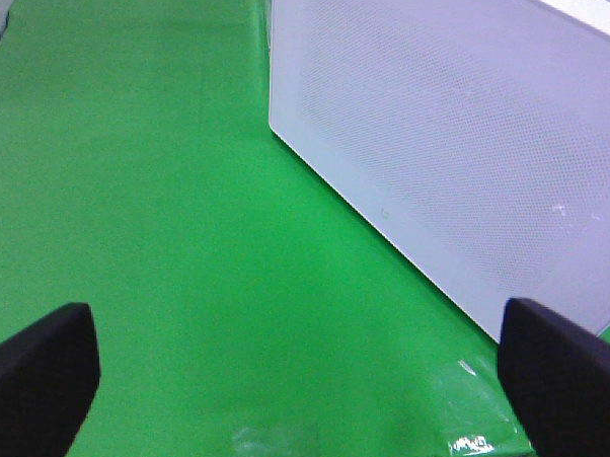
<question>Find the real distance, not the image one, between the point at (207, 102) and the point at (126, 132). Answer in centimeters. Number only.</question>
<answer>9.2</answer>
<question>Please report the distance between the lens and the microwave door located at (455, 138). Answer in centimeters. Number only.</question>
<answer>30.9</answer>
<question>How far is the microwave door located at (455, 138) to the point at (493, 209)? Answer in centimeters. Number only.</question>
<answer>5.0</answer>
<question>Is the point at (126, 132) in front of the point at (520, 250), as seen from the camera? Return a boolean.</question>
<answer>False</answer>
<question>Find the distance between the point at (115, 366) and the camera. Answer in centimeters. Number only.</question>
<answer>35.3</answer>
